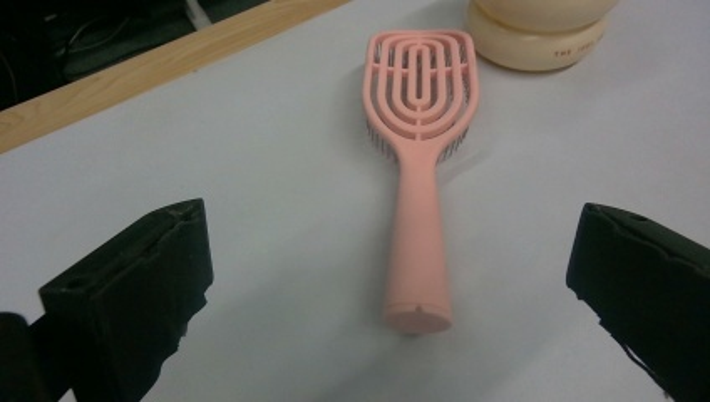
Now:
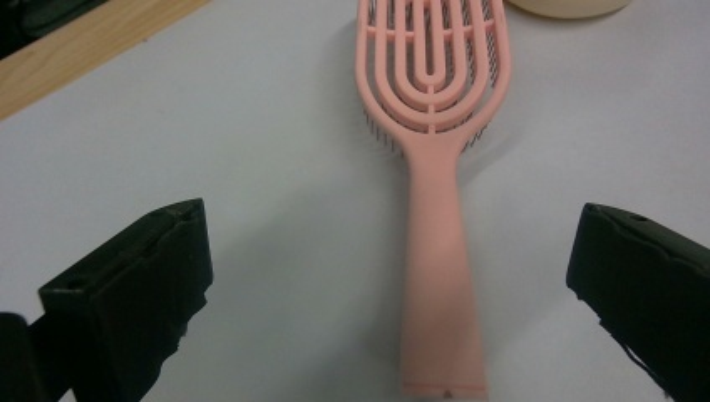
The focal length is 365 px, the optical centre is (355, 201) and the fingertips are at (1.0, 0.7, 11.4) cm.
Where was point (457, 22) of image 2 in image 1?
[441, 65]
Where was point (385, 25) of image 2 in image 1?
[387, 64]
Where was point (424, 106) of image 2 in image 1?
[413, 120]
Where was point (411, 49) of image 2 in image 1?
[405, 80]
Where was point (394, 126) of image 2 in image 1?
[390, 133]
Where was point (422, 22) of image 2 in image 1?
[415, 63]
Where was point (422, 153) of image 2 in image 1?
[410, 154]
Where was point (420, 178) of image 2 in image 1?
[406, 174]
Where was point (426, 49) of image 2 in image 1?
[416, 81]
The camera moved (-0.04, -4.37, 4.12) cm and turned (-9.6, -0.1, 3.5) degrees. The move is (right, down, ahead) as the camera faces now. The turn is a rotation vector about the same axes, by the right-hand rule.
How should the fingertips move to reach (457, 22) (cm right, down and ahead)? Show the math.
Same point in image 1: (441, 65)
Lens distortion: small
Without the rotation = (441, 65) rotated by (9.6, 0.1, -3.5) degrees = (438, -16)
Parallax in y = -16 − 22 = -38 px
Pixels from centre = -16 − 201 = -217 px
Depth = (focal length × move down − pixels from centre × move ahead) / parallax = (365 × (-4.37) − (-217) × 4.12) / (-38) = (-1595.05 − (-894.04)) / (-38) = -701.01 / (-38) = 18.4 cm
Right of the camera = (x − centre x) × depth / focal length = (457 − 355) × 18.4 / 365 = 5.1 cm
Down from the camera = (y − centre y) × depth / focal length = (22 − 201) × 18.4 / 365 = -9.0 cm
From the fingertips = (right, down, depth) − fingertips = (5.1, -9.0, 18.4) − (1.0, 0.7, 11.4) = (4.1, -9.7, 7.0) cm
Is that point where the fingertips would close? no
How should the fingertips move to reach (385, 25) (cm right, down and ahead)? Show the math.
Same point in image 1: (387, 64)
Lens distortion: small
Without the rotation = (387, 64) rotated by (9.6, 0.1, -3.5) degrees = (379, -13)
Parallax in y = -13 − 25 = -38 px
Pixels from centre = -13 − 201 = -214 px
Depth = (focal length × move down − pixels from centre × move ahead) / parallax = (365 × (-4.37) − (-214) × 4.12) / (-38) = (-1595.05 − (-881.68)) / (-38) = -713.37 / (-38) = 18.8 cm
Right of the camera = (x − centre x) × depth / focal length = (385 − 355) × 18.8 / 365 = 1.5 cm
Down from the camera = (y − centre y) × depth / focal length = (25 − 201) × 18.8 / 365 = -9.1 cm
From the fingertips = (right, down, depth) − fingertips = (1.5, -9.1, 18.8) − (1.0, 0.7, 11.4) = (0.5, -9.8, 7.4) cm
Is that point where the fingertips would close? no
